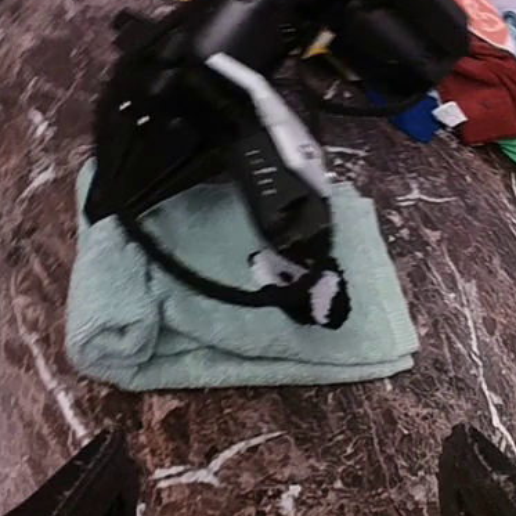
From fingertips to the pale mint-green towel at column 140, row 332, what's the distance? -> Roughly 11.0 cm
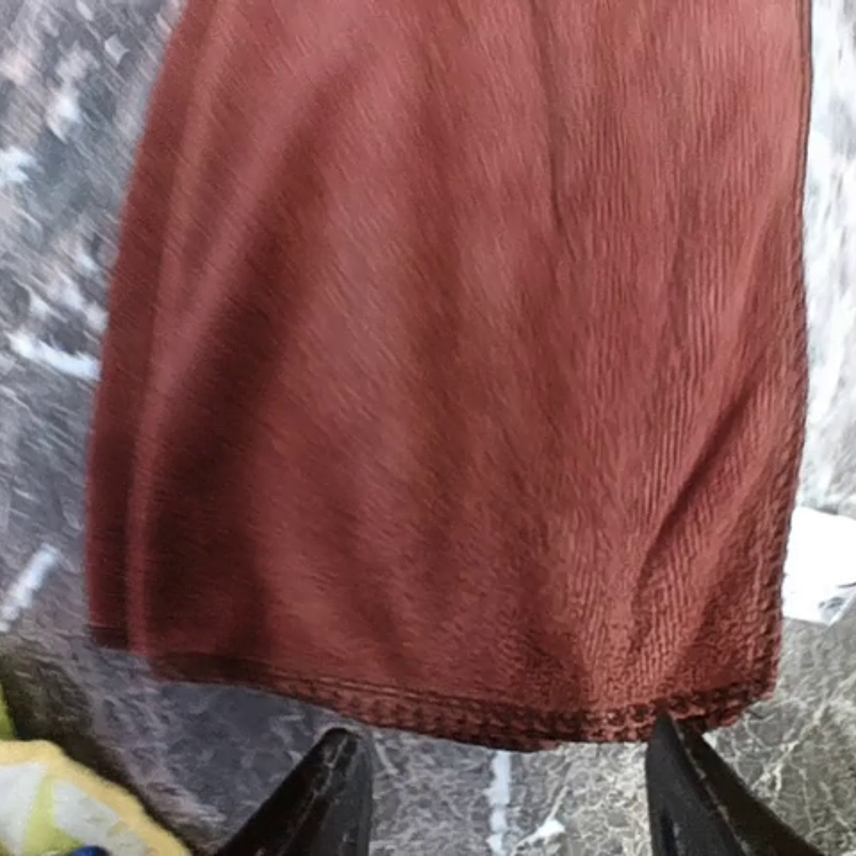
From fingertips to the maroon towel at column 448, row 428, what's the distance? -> Roughly 6.3 cm
